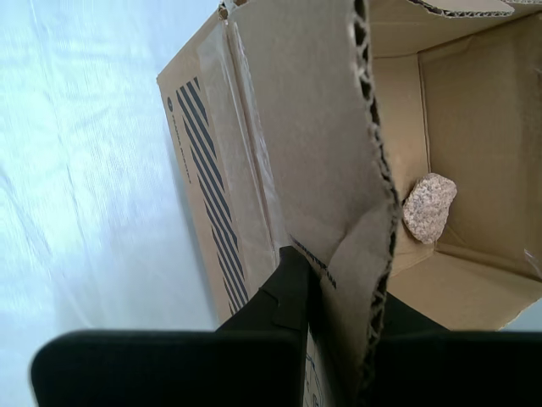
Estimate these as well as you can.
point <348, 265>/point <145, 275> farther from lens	Point <145, 275>.
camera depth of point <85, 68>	257 mm.
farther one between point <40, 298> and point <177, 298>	Point <177, 298>.
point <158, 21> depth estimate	286 mm.
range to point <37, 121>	240 mm.
